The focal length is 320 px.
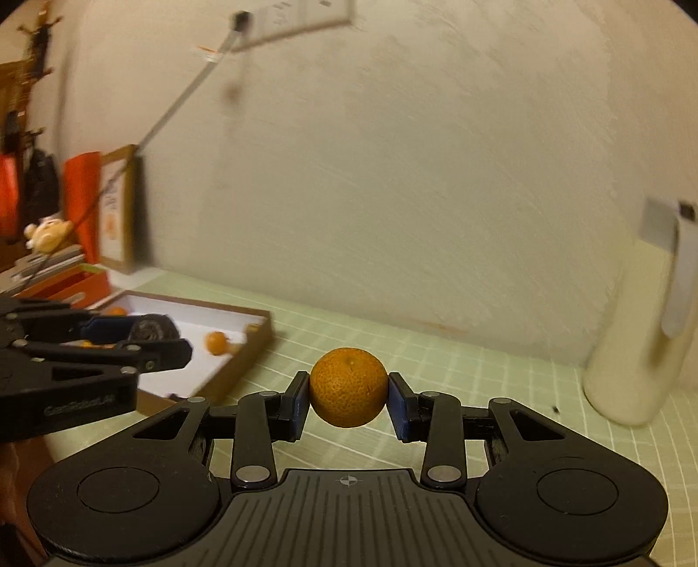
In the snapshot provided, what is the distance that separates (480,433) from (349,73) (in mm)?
517

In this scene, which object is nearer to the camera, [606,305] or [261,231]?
[606,305]

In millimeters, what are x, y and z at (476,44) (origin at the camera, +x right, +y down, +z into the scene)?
(178, -358, 322)

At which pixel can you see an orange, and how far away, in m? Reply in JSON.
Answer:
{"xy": [349, 386], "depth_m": 0.127}

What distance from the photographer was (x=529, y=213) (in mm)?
389

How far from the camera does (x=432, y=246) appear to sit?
47.3 cm

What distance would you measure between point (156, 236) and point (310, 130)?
55.4cm

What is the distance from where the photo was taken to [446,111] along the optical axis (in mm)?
386

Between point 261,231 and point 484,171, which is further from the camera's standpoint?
point 261,231

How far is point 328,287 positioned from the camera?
58.3 cm

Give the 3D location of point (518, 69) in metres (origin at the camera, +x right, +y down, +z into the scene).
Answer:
(0.231, -0.315, 0.314)

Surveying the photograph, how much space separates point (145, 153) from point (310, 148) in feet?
1.756

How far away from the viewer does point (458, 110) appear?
1.238 ft

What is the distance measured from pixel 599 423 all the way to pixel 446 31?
0.566m

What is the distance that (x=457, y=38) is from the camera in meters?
0.329

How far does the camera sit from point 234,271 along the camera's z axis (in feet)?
2.211

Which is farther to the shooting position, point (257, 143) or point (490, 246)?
point (257, 143)

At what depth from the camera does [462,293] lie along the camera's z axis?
47.8 centimetres
